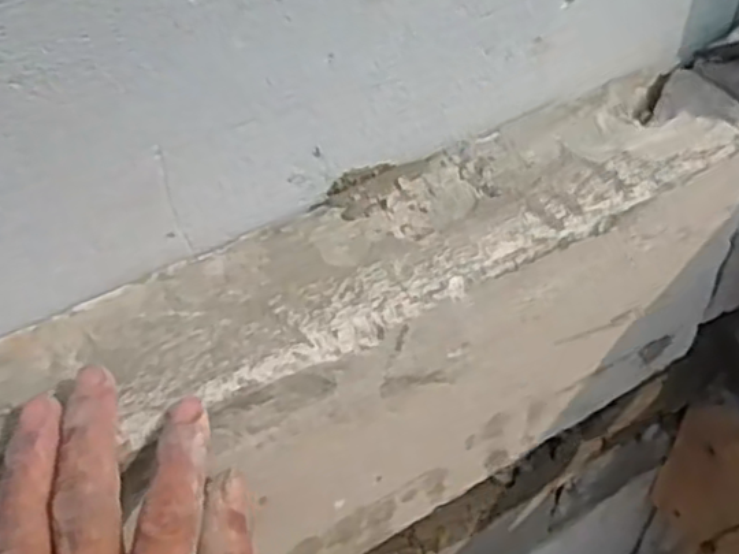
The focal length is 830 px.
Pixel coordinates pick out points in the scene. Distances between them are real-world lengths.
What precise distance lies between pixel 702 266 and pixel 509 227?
0.561 feet

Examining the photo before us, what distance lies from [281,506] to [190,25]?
0.740ft

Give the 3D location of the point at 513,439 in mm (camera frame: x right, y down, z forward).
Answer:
(85, 94, 494)

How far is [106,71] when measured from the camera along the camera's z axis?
29.3 centimetres

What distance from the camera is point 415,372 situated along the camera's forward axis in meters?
0.379

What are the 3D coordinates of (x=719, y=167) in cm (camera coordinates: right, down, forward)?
(17.2, -5.4, 40.0)

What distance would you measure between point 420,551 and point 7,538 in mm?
290

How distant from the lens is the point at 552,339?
43.4cm

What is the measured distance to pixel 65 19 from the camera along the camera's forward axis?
27.4 cm

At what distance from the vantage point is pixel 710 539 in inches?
27.03

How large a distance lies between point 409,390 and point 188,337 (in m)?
0.108

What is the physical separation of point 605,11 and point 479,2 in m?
0.087

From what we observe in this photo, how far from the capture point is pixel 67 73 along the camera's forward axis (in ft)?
0.939

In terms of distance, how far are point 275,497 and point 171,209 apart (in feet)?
0.461

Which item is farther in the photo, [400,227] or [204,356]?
[400,227]

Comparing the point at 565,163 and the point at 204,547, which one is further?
the point at 565,163

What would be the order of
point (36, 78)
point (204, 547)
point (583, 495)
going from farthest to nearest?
1. point (583, 495)
2. point (204, 547)
3. point (36, 78)

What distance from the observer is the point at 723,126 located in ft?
1.347

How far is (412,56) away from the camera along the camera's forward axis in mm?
367

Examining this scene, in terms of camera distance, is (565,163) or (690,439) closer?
(565,163)

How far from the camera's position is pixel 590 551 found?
1.473m

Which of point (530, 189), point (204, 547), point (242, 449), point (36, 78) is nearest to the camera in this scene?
point (36, 78)

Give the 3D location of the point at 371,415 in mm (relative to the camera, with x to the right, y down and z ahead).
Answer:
(1, 62, 387)
